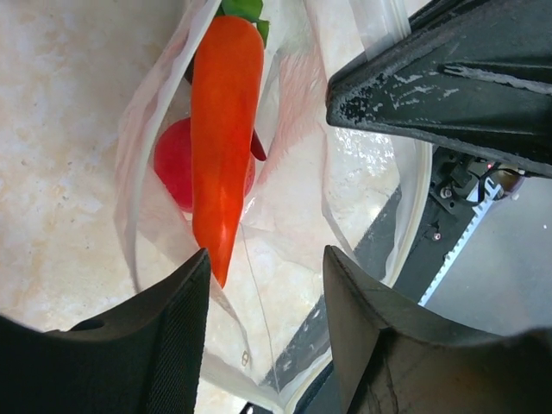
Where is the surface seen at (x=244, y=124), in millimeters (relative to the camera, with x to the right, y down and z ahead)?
(-19, -49, 220)

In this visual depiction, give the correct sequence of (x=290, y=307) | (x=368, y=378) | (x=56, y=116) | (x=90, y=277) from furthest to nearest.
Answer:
(x=290, y=307) → (x=90, y=277) → (x=56, y=116) → (x=368, y=378)

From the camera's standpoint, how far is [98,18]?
28.5cm

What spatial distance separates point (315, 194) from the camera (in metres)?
0.39

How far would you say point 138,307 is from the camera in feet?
0.28

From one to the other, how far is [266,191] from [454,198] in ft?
0.78

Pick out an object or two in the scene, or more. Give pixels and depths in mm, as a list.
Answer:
- bag (303, 198): 381 mm
- orange carrot (225, 129): 213 mm

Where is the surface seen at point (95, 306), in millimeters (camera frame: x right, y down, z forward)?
(-158, 87, 321)

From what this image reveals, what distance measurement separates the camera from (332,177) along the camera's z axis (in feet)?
1.27

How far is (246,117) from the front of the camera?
221 mm

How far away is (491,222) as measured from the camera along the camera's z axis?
0.48 metres

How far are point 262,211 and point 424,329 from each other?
0.987 feet

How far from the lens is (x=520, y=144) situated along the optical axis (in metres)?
0.12

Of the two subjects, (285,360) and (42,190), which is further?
(285,360)

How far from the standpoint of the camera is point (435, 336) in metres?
0.06

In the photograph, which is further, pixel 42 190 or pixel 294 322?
pixel 294 322

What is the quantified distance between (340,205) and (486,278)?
25.4 centimetres

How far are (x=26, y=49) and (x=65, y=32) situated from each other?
31 mm
